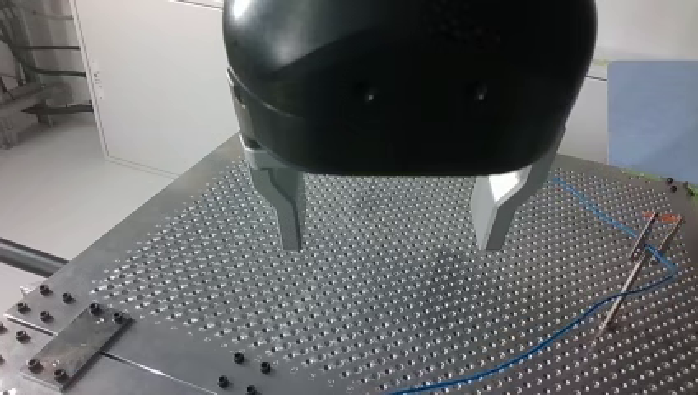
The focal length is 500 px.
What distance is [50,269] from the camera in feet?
2.096

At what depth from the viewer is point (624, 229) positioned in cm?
78.3

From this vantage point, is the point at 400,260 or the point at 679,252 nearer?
the point at 400,260

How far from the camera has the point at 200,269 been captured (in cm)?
61.7

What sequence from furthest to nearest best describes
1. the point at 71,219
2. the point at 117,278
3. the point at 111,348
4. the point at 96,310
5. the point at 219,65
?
1. the point at 71,219
2. the point at 219,65
3. the point at 117,278
4. the point at 96,310
5. the point at 111,348

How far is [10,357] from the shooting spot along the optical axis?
19.18 inches

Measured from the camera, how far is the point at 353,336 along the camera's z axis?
553 mm

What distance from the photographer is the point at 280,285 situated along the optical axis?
607 mm

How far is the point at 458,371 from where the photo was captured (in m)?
0.529

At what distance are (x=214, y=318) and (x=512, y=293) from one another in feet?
1.199

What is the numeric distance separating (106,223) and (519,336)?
1.571 m

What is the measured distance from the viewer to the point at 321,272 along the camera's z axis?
2.078 ft

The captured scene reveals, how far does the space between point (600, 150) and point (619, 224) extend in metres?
0.651

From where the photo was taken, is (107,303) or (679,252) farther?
(679,252)

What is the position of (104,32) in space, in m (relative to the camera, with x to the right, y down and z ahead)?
(-0.856, -0.620, 1.718)

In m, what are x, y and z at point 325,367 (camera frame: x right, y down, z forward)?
(-0.030, 0.159, 0.515)

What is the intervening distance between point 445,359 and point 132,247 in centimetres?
40.8

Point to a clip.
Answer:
[644, 234]
